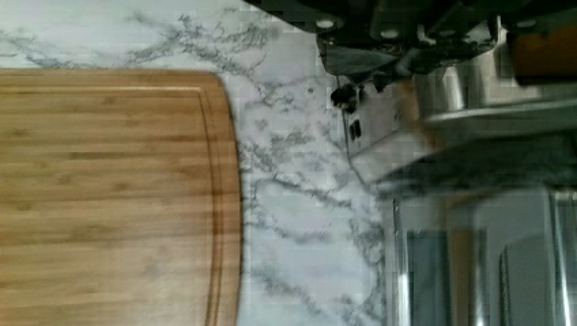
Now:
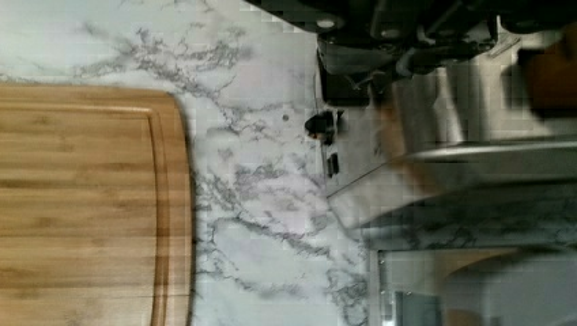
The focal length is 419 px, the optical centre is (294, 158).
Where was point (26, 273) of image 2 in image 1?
[109, 227]
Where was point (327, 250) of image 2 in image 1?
[349, 203]
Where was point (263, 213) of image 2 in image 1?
[295, 174]
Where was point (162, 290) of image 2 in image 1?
[219, 238]
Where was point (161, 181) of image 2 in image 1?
[212, 149]
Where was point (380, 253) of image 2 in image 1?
[394, 202]
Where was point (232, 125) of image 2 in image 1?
[265, 99]
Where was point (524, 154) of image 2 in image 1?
[511, 115]
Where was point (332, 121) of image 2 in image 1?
[355, 93]
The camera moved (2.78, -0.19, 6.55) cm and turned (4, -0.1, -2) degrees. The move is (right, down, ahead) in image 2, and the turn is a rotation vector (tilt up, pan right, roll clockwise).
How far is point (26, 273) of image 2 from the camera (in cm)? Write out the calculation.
Same point in image 1: (109, 227)
Lens distortion: small
Corrected for the turn = (109, 227) rotated by (-4, 0.1, 2) degrees = (105, 251)
Disparity in x = 105 − 26 = 79 px
Pixels from centre = 105 − 294 = -189 px
Depth = (focal length × move right − pixels from centre × move ahead) / disparity = (419 × 2.78 − (-189) × 6.55) / 79 = (1164.82 − (-1237.95)) / 79 = 2402.77 / 79 = 30.4 cm
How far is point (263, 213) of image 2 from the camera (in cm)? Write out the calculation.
Same point in image 1: (295, 174)
Lens distortion: small
Corrected for the turn = (295, 174) rotated by (-4, 0.1, 2) degrees = (295, 203)
Disparity in x = 295 − 263 = 32 px
Pixels from centre = 295 − 294 = 1 px
Depth = (focal length × move right − pixels from centre × move ahead) / disparity = (419 × 2.78 − 1 × 6.55) / 32 = (1164.82 − 6.55) / 32 = 1158.27 / 32 = 36.2 cm
